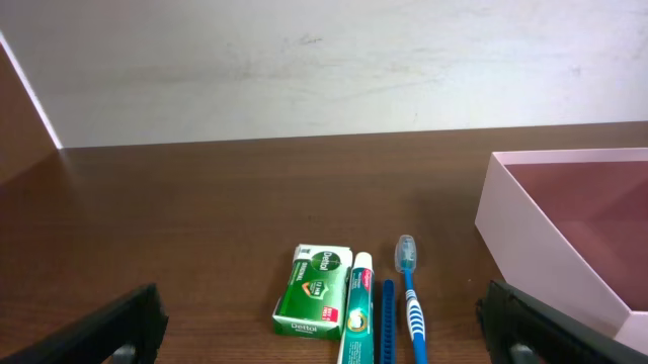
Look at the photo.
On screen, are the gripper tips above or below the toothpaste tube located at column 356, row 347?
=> above
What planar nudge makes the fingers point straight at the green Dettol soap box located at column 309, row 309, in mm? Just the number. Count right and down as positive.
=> [-12, 136]
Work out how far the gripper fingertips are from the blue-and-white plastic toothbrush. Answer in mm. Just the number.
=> 246
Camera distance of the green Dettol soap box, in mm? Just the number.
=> 264
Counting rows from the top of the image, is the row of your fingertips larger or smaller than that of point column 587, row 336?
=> smaller
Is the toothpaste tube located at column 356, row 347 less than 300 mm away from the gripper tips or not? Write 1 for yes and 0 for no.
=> 1
